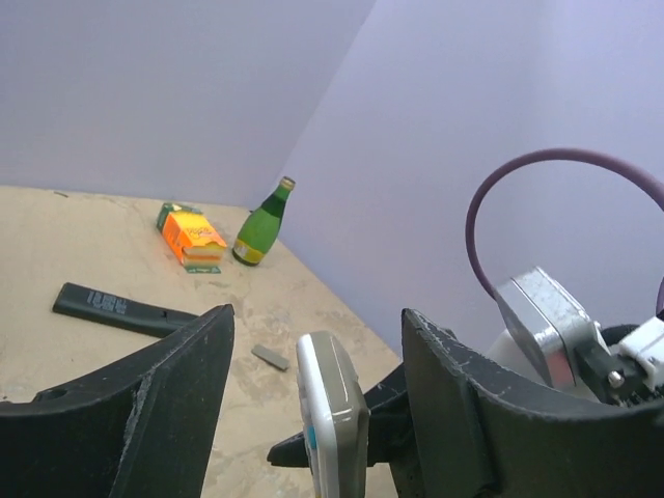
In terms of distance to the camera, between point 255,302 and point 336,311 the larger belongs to point 336,311.
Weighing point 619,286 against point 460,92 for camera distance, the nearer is point 619,286.
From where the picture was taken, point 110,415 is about 7 cm away.
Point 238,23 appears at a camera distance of 70 cm.
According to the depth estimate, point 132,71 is 62 cm from the camera.
